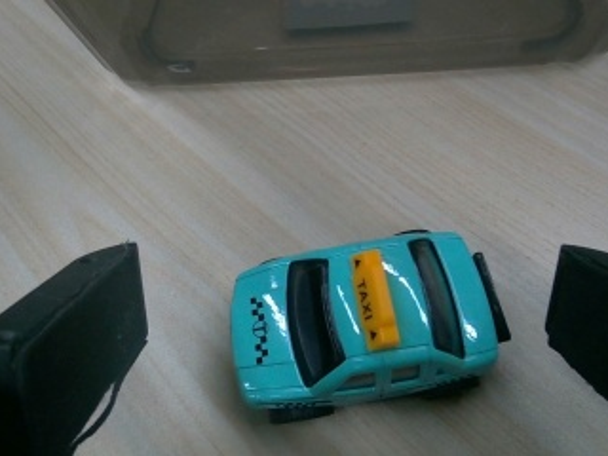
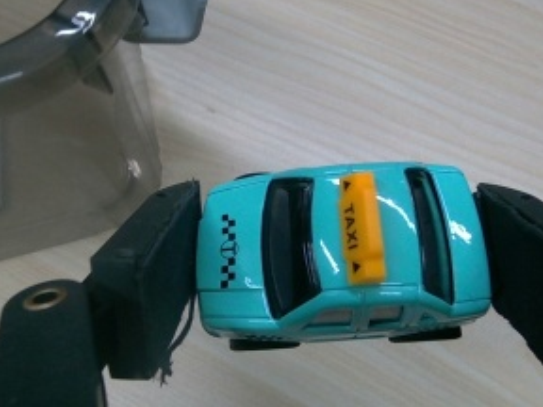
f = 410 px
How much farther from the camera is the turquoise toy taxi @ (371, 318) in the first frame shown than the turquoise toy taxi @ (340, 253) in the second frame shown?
21 mm
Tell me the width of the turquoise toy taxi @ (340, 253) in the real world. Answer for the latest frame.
33 mm
